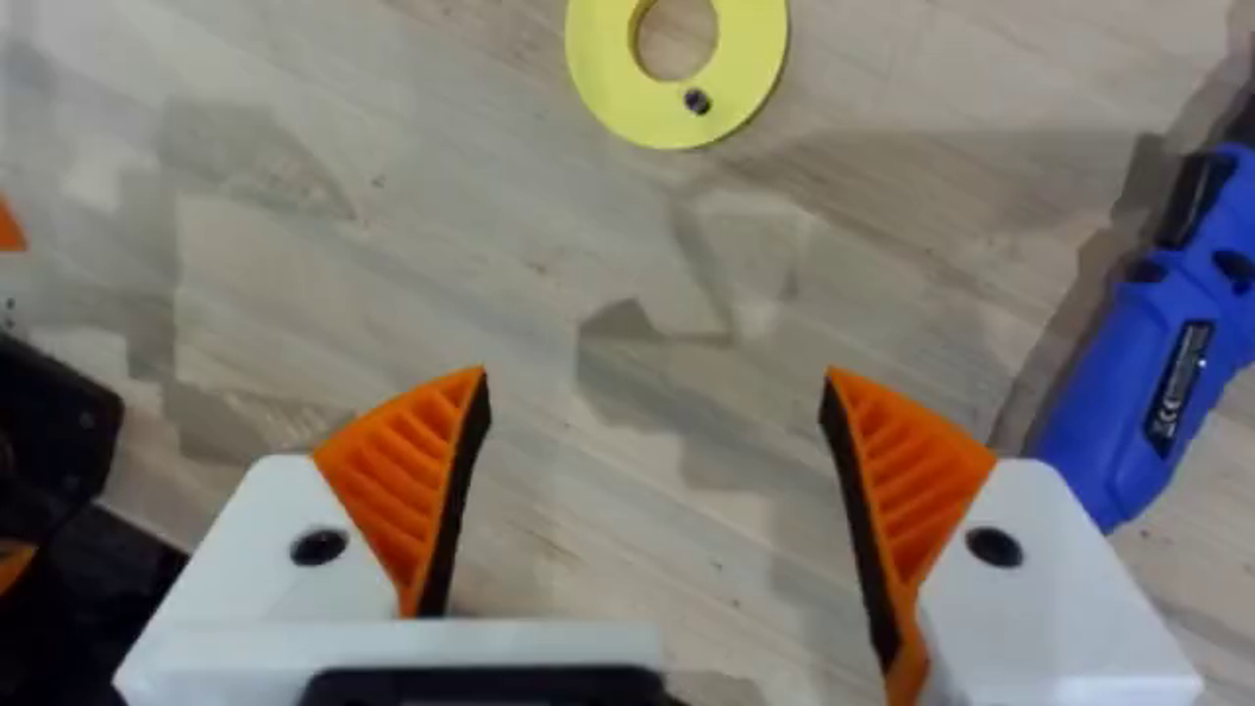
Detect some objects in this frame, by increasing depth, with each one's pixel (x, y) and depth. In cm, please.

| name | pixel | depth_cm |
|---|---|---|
| blue cordless screwdriver | [1179, 326] | 25.5 |
| yellow ring | [746, 63] | 28.2 |

